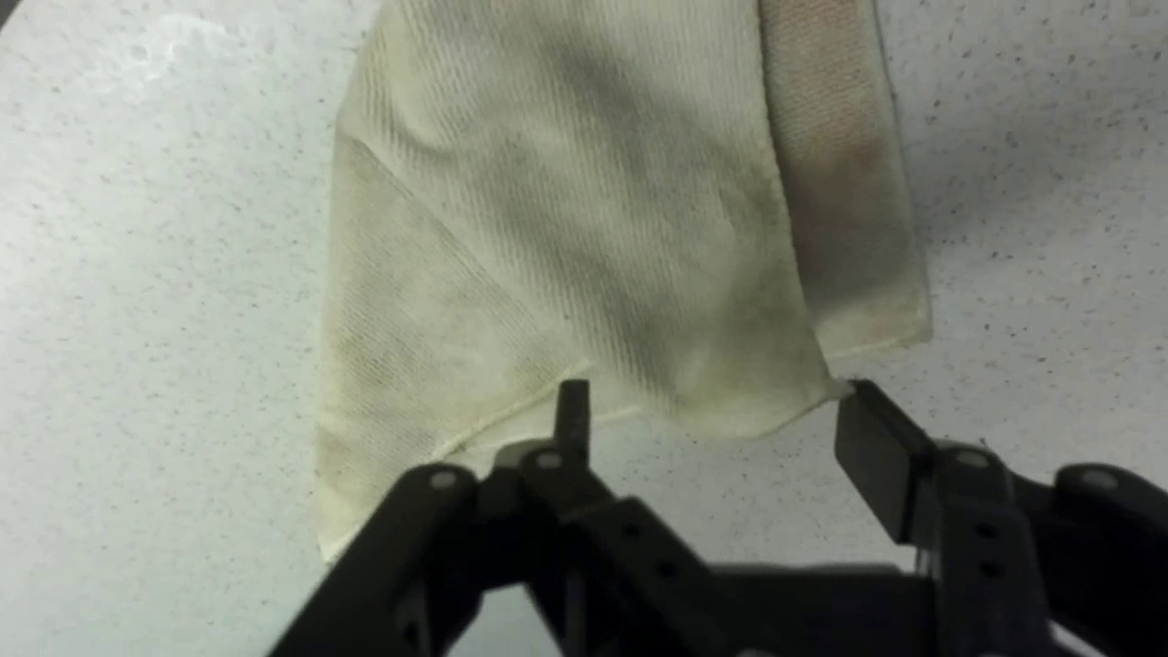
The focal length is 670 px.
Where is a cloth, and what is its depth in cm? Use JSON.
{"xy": [618, 158], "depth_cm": 20.2}
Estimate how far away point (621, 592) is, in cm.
8.6
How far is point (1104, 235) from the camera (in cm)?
22.5
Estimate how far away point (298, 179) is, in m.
0.22
